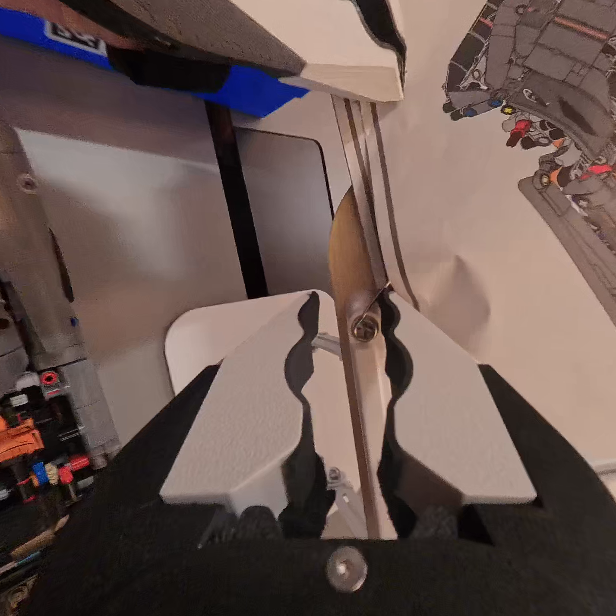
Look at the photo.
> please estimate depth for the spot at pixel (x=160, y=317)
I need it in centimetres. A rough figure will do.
27 centimetres.
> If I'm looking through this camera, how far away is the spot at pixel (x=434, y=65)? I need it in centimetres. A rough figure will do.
14 centimetres.
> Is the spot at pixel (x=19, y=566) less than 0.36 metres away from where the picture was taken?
Yes.
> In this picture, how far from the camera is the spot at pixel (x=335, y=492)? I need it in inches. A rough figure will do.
13 inches.
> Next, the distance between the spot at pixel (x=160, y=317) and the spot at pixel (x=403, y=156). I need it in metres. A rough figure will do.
0.21 metres.
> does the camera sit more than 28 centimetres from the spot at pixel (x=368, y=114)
No.
